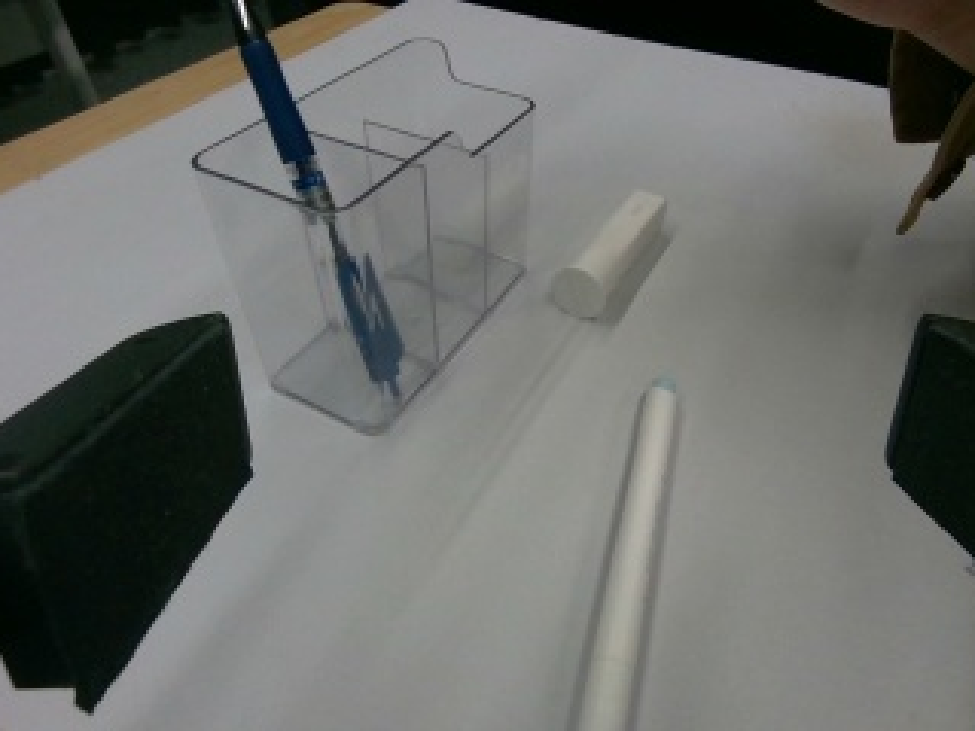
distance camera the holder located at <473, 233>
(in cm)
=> 26.5 centimetres
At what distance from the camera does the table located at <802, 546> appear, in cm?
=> 23.0 centimetres
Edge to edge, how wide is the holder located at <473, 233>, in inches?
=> 5.1 inches
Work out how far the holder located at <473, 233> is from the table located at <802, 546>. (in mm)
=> 169 millimetres
